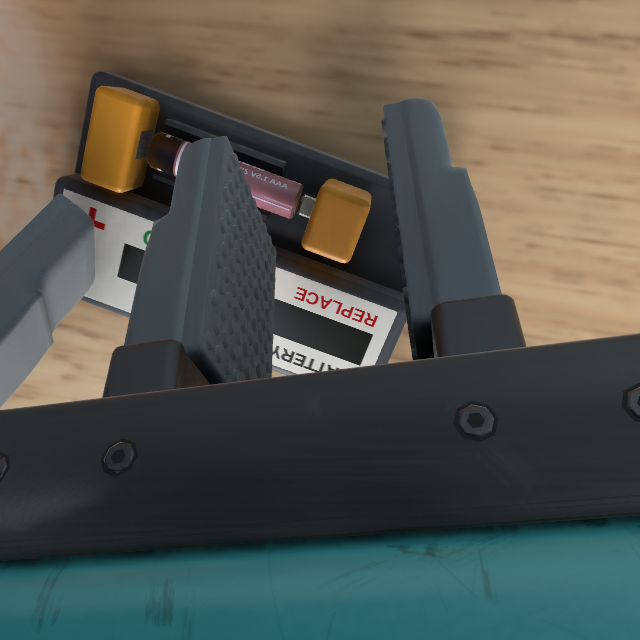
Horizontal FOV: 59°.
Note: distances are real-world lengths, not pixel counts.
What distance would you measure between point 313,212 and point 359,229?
1.3 centimetres

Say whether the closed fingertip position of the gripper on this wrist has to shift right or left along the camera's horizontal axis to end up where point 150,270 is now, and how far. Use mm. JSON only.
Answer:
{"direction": "left", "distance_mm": 30}

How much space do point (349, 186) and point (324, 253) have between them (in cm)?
2.2

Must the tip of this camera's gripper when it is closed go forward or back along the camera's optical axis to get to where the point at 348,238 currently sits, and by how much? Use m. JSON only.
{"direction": "forward", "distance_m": 0.019}

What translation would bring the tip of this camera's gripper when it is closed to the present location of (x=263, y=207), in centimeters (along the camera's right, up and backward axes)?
(-1.6, 0.2, -3.0)

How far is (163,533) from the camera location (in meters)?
0.063

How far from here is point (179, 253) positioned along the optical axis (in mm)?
97

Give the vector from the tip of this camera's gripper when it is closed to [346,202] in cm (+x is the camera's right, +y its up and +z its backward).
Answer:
(0.6, 0.0, -1.6)

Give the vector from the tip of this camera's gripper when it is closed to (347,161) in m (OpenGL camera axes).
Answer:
(0.008, 0.017, -0.037)

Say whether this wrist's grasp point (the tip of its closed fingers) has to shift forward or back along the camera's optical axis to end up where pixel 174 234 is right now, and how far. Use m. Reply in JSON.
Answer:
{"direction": "back", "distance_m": 0.028}

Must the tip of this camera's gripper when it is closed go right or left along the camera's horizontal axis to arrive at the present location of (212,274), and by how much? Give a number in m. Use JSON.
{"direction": "left", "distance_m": 0.019}

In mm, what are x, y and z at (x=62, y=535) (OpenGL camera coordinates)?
(-30, -25, -65)

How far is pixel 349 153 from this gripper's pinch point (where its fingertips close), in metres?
0.048

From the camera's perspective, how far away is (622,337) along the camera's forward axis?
65 millimetres

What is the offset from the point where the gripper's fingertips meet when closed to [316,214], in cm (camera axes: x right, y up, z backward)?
(-0.1, -0.3, -1.8)

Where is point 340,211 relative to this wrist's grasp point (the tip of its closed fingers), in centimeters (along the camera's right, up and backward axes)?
(0.5, -0.2, -1.7)

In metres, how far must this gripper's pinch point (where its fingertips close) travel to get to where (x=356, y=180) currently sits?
0.036

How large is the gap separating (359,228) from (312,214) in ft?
0.042

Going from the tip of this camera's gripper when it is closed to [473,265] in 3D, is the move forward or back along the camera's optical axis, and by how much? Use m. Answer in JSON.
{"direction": "back", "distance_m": 0.045}

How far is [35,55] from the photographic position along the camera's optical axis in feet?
0.557
